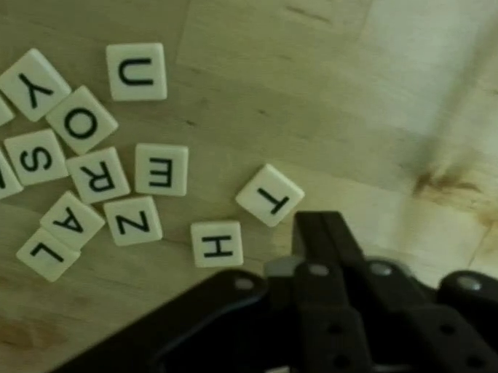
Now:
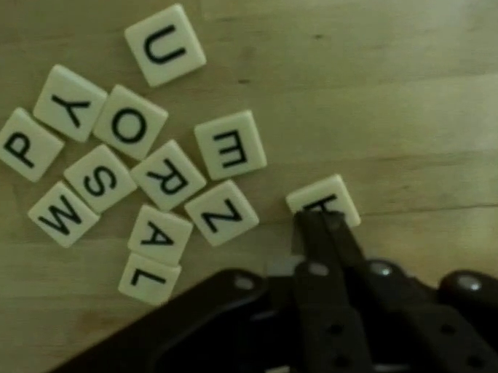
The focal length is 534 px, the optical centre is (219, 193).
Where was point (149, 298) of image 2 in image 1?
[43, 270]
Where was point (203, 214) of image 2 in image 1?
[117, 216]
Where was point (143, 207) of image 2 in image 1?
[67, 193]
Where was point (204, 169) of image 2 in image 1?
[132, 181]
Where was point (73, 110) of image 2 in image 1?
[35, 92]
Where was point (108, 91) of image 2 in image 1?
[73, 88]
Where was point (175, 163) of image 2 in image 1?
[109, 168]
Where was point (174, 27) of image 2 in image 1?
[150, 60]
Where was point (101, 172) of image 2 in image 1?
[40, 152]
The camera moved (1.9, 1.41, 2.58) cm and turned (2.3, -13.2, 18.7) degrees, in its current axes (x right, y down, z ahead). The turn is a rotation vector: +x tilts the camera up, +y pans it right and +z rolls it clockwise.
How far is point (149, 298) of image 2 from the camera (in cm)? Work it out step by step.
In image 1: (43, 270)
Lens distortion: small
Corrected for the turn = (43, 270) rotated by (-2.3, 13.2, -18.7) degrees = (205, 319)
Parallax in x = 205 - 149 = 56 px
Pixels from centre = 205 - 219 = -14 px
Depth = (focal length * move right - pixels from centre * move ahead) / parallax = (534 * 1.9 - (-14) * 2.58) / 56 = (1014.6 - (-36.12)) / 56 = 1050.72 / 56 = 18.8 cm
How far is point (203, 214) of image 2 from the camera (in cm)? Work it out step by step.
In image 1: (117, 216)
Lens distortion: small
Corrected for the turn = (117, 216) rotated by (-2.3, 13.2, -18.7) degrees = (255, 248)
Parallax in x = 255 - 203 = 52 px
Pixels from centre = 255 - 219 = 36 px
Depth = (focal length * move right - pixels from centre * move ahead) / parallax = (534 * 1.9 - 36 * 2.58) / 52 = (1014.6 - 92.88) / 52 = 921.72 / 52 = 17.7 cm
